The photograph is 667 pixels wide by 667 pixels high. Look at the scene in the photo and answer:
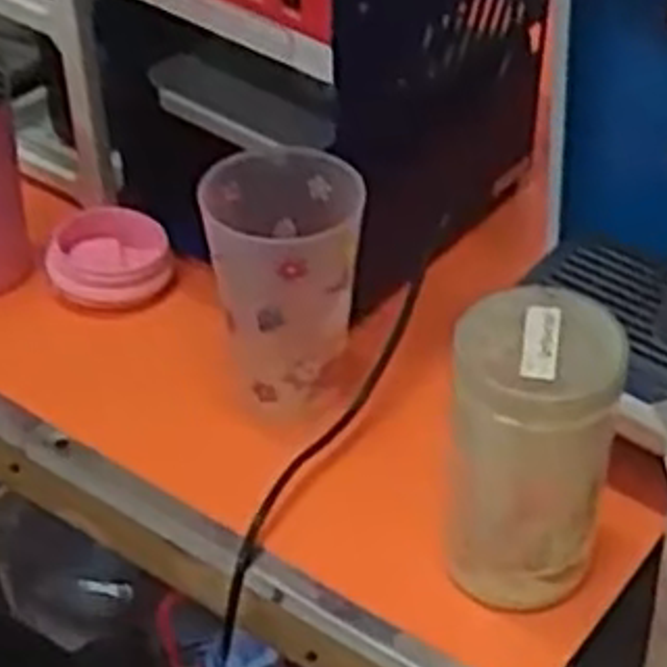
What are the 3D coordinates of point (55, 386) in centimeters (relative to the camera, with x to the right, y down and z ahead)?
(-17.7, 3.4, 88.1)

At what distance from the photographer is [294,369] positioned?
2.687 feet

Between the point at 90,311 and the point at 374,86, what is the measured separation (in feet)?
0.849

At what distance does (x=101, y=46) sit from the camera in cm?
93.1

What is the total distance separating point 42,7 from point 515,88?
0.334 m

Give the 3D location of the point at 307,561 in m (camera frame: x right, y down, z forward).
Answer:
(-0.015, 0.136, 0.799)

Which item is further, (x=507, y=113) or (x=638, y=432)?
(x=507, y=113)

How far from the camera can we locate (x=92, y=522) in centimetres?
84.9

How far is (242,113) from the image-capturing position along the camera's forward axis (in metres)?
0.900

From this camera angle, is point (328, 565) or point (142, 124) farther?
point (142, 124)

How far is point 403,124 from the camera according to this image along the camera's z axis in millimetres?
852

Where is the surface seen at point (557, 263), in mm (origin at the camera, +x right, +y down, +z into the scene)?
(147, -46, 855)

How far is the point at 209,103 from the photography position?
0.910 metres

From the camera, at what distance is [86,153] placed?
3.240 ft

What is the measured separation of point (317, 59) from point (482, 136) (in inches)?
9.17

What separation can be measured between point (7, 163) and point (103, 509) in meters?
0.273

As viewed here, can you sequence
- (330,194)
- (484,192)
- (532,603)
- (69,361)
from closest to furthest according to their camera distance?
(532,603)
(330,194)
(69,361)
(484,192)

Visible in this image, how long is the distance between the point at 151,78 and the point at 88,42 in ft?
0.197

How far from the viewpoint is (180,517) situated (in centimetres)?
81.3

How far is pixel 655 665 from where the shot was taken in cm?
70.3

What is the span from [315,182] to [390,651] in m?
0.283

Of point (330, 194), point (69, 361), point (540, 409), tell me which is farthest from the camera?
point (69, 361)

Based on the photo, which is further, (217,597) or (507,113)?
(507,113)
